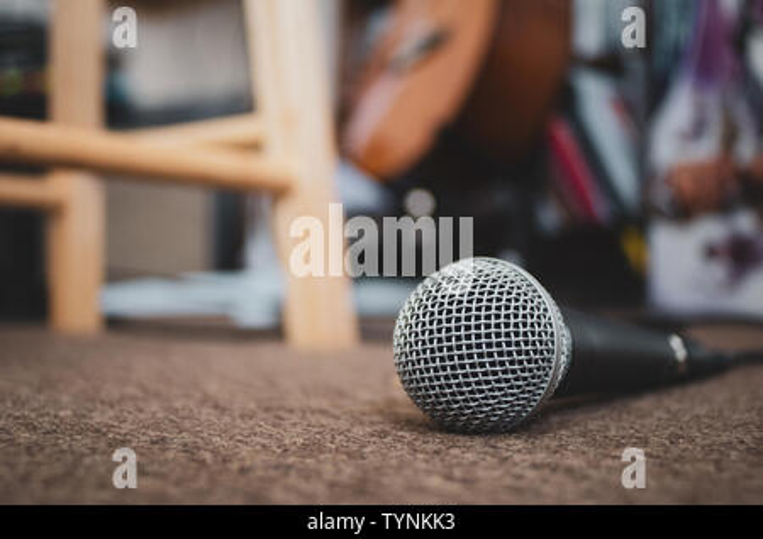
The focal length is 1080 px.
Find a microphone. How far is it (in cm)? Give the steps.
Position in the image: (519, 350)
Edges: (394, 339), (729, 363)
Size in the image = √((729 - 394)² + (363 - 339)²) = 336 px
True size ≈ 12.0 cm
Depth = focal length × true size / size in the image = 1080 × 12.0 / 336 = 38.6 cm
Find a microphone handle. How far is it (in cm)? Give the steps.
Position in the image: (629, 356)
Edges: (572, 353), (729, 361)
Size in the image = √((729 - 572)² + (361 - 353)²) = 157 px
True size ≈ 6.5 cm
Depth = focal length × true size / size in the image = 1080 × 6.5 / 157 = 44.7 cm
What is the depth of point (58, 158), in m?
0.570
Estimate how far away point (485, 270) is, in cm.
39.4
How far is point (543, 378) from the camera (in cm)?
38.2
